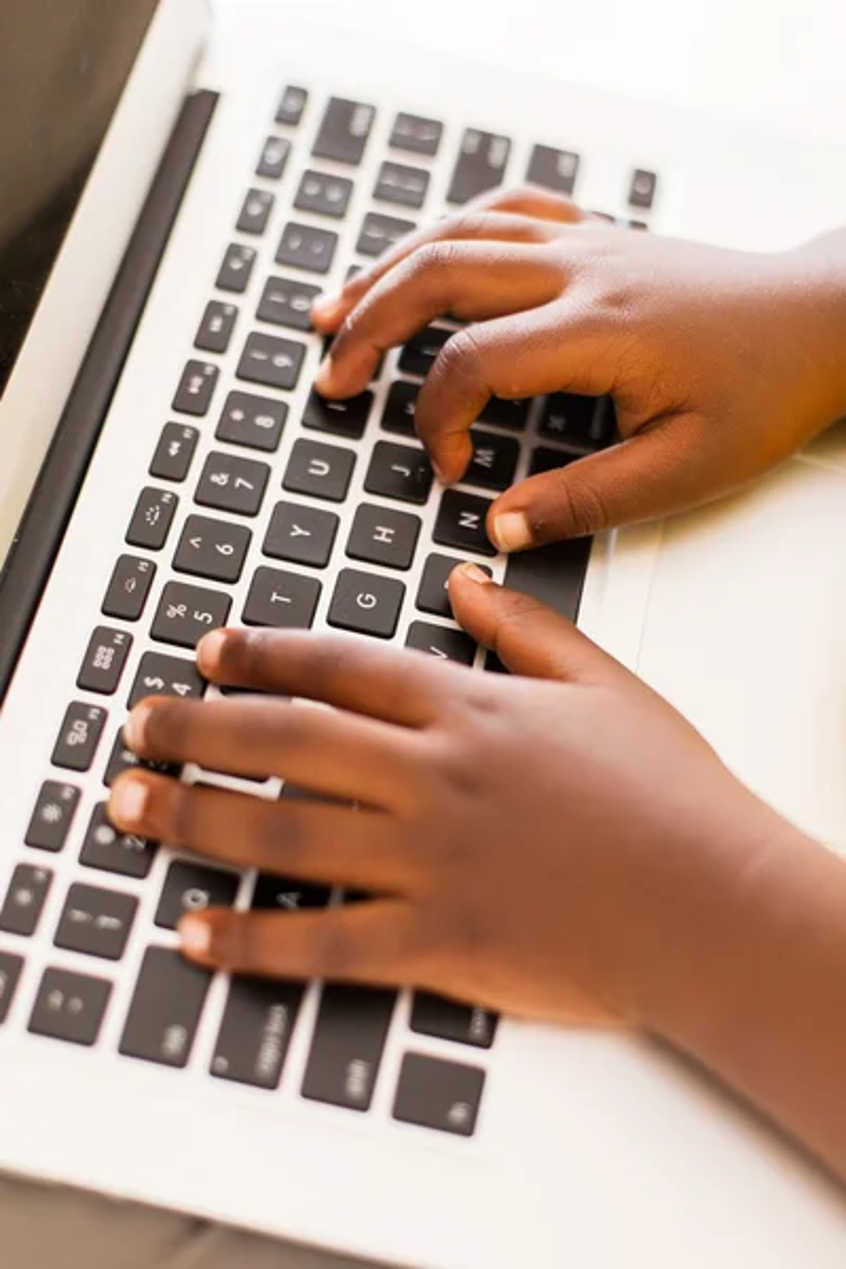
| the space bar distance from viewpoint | 0.49 m |
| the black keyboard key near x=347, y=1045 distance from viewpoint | 0.43 m |
